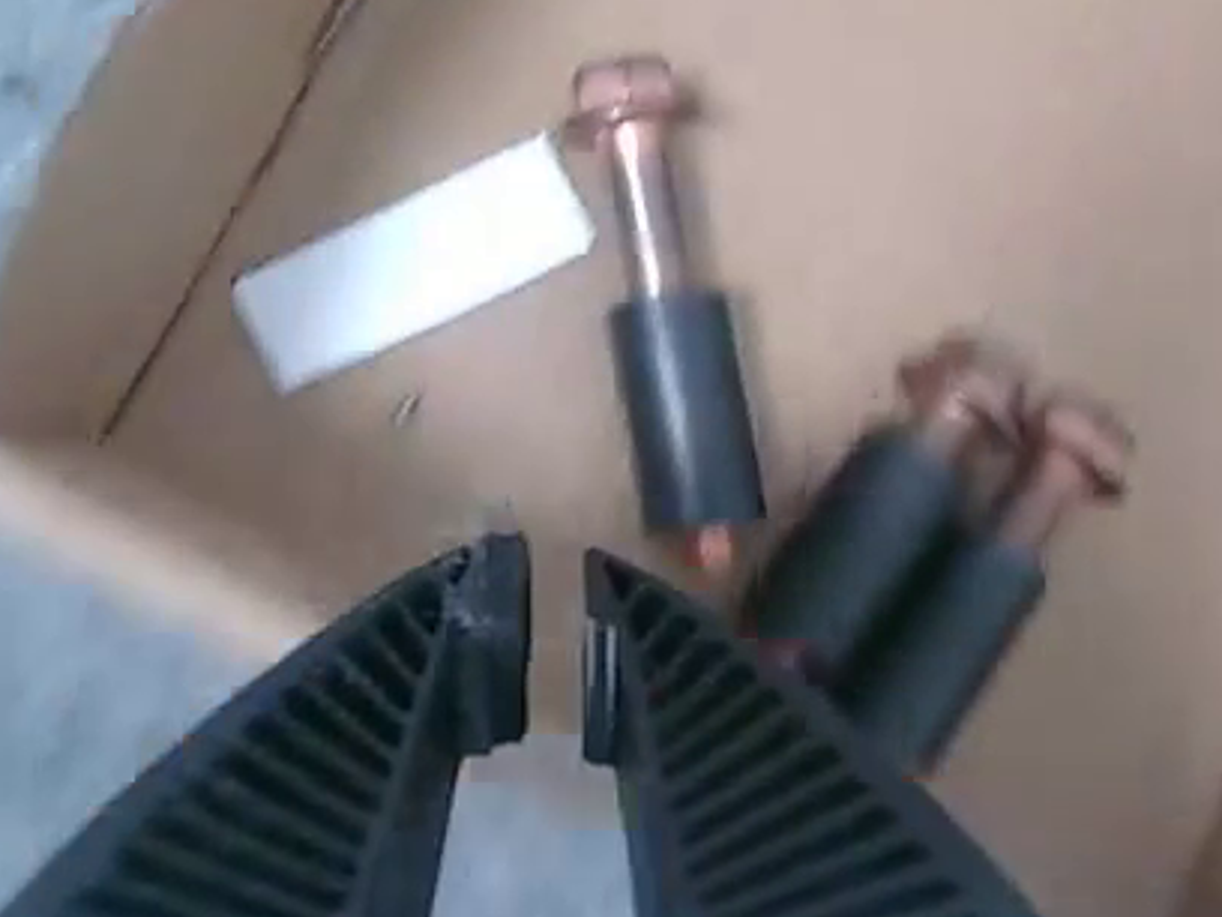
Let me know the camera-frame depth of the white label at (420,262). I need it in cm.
19.9 cm.

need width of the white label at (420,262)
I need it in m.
0.019 m.

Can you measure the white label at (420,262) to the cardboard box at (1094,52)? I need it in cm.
11.9 cm.

